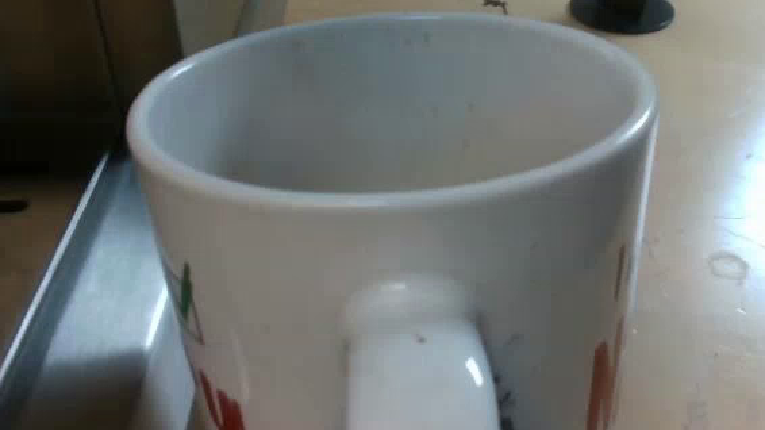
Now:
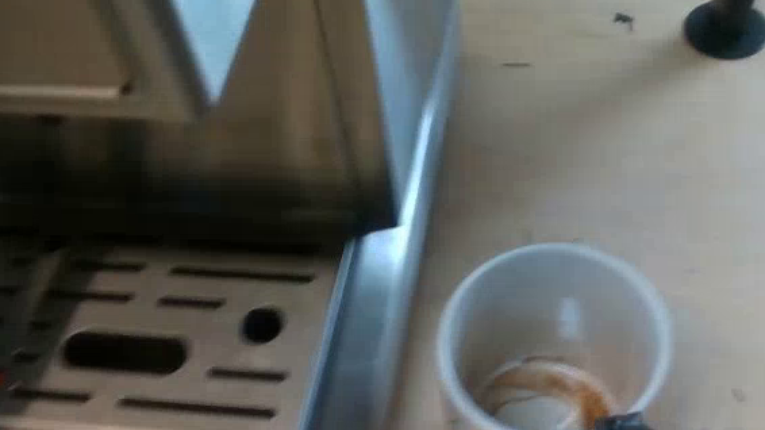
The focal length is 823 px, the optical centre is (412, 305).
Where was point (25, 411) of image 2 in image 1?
out of view
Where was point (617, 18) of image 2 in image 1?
[486, 2]
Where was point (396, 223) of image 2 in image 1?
hidden
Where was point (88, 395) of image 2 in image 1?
out of view
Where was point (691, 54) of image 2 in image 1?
[581, 26]
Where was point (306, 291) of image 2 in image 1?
[11, 223]
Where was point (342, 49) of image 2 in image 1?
out of view
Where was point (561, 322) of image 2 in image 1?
hidden
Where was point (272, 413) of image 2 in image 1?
out of view
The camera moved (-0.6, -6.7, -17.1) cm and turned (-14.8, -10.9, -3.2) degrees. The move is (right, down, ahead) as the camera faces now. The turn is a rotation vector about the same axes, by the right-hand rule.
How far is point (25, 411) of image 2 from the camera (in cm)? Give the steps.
In image 1: out of view, so can't triangulate
Depth ≈ 34.5 cm
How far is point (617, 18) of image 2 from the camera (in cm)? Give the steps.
In image 1: (486, 2)
Lens distortion: small
Corrected for the turn = (486, 2) rotated by (14.8, 10.9, 3.2) degrees = (700, -281)
Parallax in y = -281 - 18 = -299 px
Pixels from centre = -281 - 305 = -586 px
Depth = (focal length · move down - pixels from centre · move ahead) / parallax = (823 · (-6.7) - (-586) · (-17.1)) / (-299) = (-5514.1 - 10020.6) / (-299) = -15534.7 / (-299) = 52.0 cm
